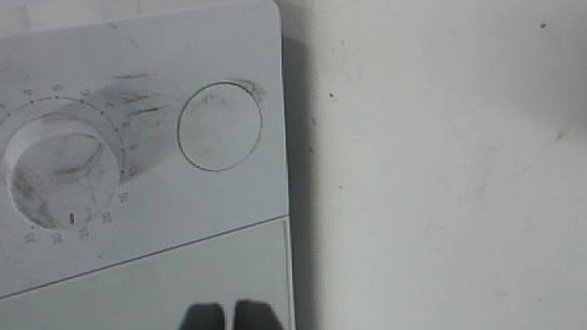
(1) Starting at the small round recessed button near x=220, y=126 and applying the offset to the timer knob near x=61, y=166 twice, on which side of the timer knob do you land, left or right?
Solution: Left.
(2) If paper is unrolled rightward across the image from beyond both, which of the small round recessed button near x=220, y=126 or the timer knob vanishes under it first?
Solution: The timer knob.
